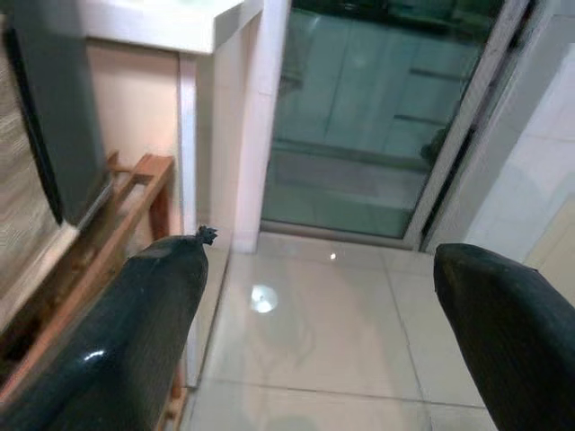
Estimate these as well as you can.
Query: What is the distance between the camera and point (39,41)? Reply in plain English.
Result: 25.2 cm, roughly.
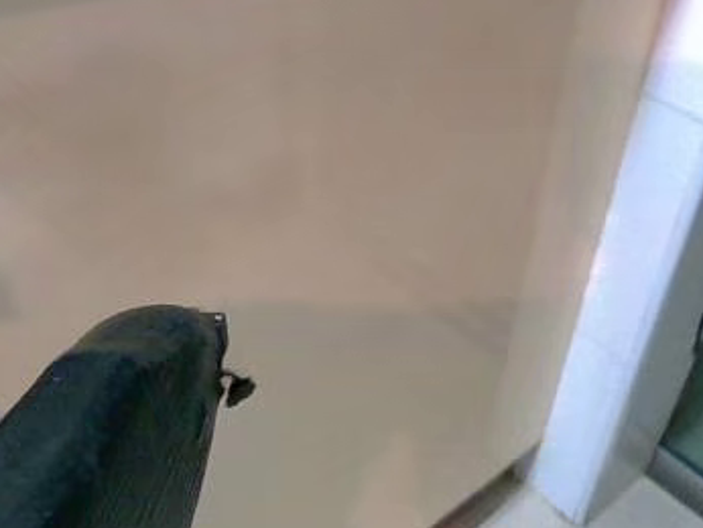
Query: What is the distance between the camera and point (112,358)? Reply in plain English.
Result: 7.8 cm, roughly.
